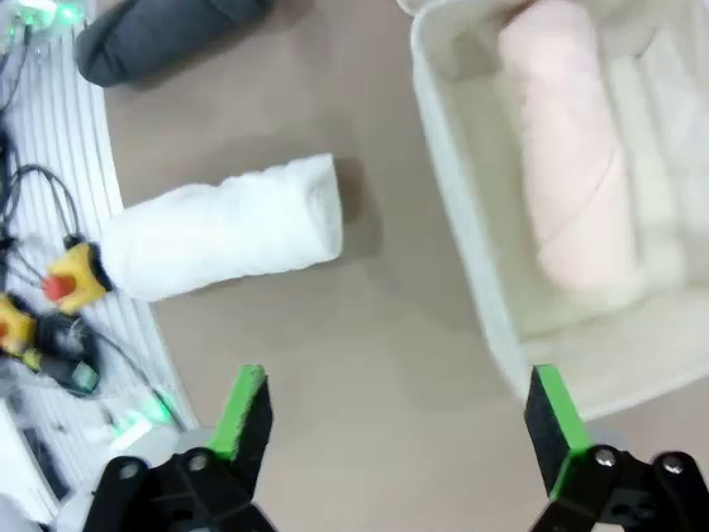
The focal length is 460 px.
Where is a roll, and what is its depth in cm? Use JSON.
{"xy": [274, 219], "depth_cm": 32.2}
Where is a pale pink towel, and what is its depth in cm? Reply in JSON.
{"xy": [575, 180], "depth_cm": 30.0}
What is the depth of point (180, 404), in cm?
59.7
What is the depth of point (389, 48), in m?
0.365
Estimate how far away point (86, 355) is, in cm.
58.5
